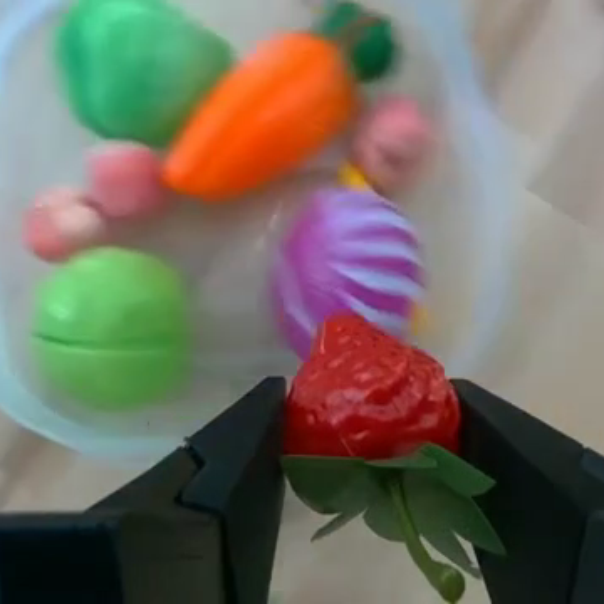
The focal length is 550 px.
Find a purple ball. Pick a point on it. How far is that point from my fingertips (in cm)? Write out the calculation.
Where the fingertips would meet: pixel (365, 404), depth: about 11.0 cm
Purple ball: pixel (349, 260), depth: about 15.5 cm
Ahead = object depth - fingertip depth = 15.5 - 11.0 = 4.5 cm
Right of the fingertips: about 0.0 cm
Down from the fingertips: about -3.3 cm
Straight-line distance = sqrt(ahead^2 + right^2 + down^2) = sqrt(4.5^2 + 0.0^2 + (-3.3)^2) = 5.6 cm
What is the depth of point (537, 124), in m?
0.25
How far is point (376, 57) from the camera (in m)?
0.19
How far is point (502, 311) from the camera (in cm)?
22.5
